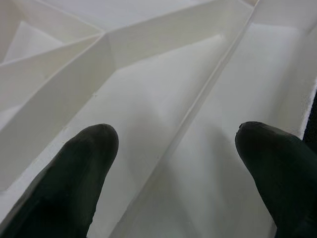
the inner ribs at (148, 54) further from lens than the spot at (176, 155)
Return a boolean.
true
the spot at (32, 96) further from lens than the spot at (270, 79)
Return a boolean.
false
the spot at (195, 192) further from lens than the spot at (153, 128)
Return a boolean.
false
the spot at (254, 116) further from lens than the spot at (285, 150)
Return a boolean.
true
What's the length of the vector from the inner ribs at (148, 54) to the spot at (254, 116)? I need it in meters.
~0.105 metres
